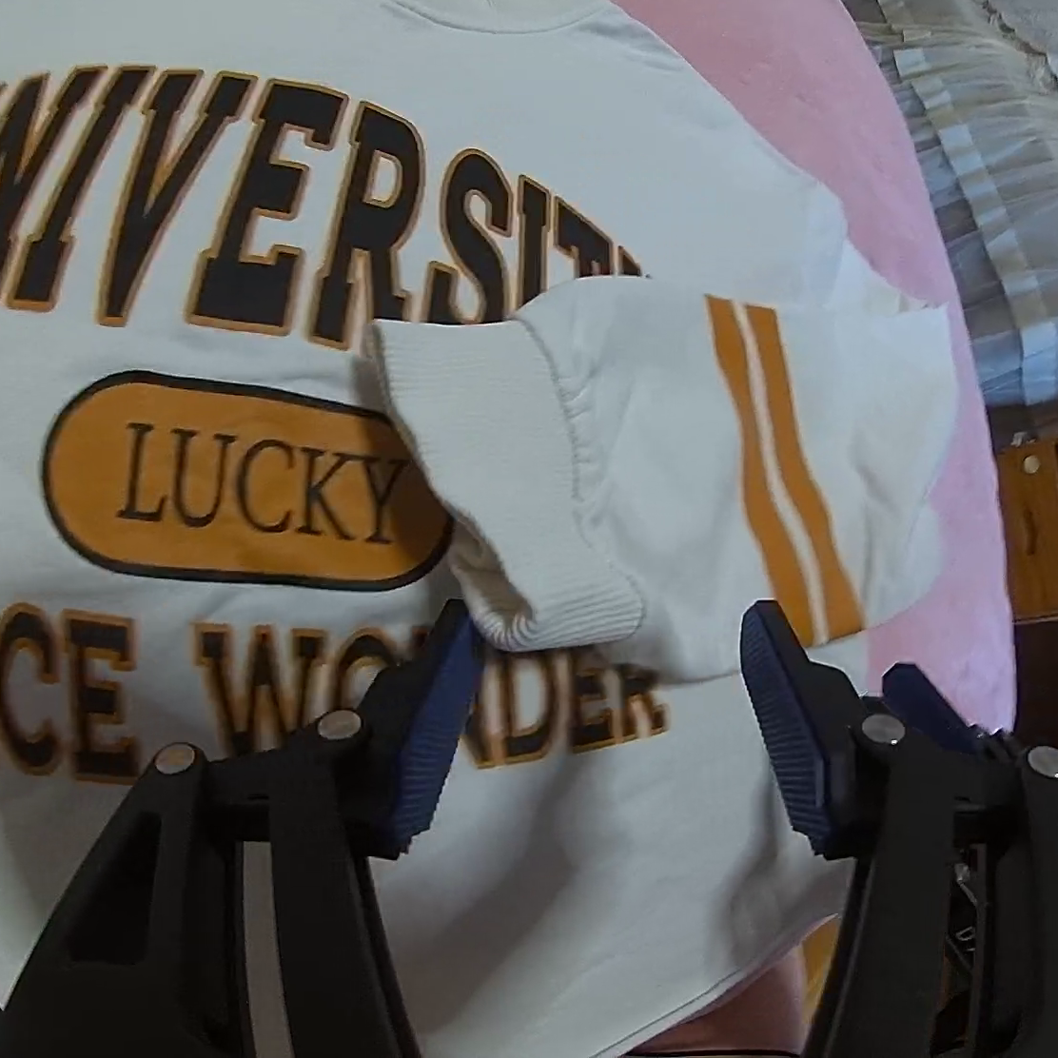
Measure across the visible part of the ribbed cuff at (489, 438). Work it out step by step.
Real size ≈ 8.2 cm
Opposite edges: (446, 325), (569, 646)
Apparent size = √((569 − 446)² + (646 − 325)²) = 344 px
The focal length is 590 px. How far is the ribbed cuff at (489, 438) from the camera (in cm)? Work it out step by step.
Distance from the camera = focal length × real size ÷ apparent size = 590 × 8.2 ÷ 344 = 14.1 cm
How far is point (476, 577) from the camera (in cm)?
13.1
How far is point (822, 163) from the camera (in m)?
0.35
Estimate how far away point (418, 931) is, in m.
0.10
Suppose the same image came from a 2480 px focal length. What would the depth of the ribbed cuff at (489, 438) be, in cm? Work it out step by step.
Distance from the camera = focal length × real size ÷ apparent size = 2480 × 8.2 ÷ 344 = 59.1 cm
